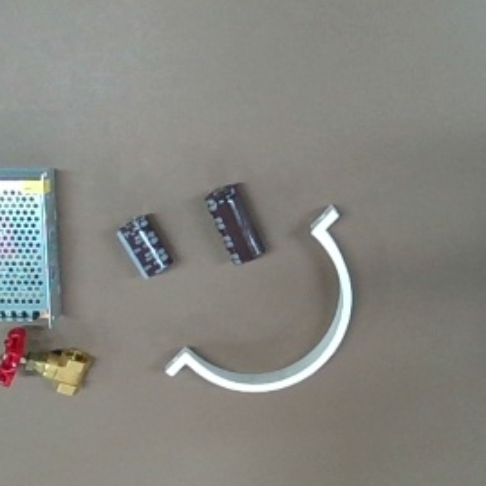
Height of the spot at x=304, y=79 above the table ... 0.0 centimetres
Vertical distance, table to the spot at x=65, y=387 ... 2.0 centimetres
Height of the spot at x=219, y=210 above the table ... 1.7 centimetres
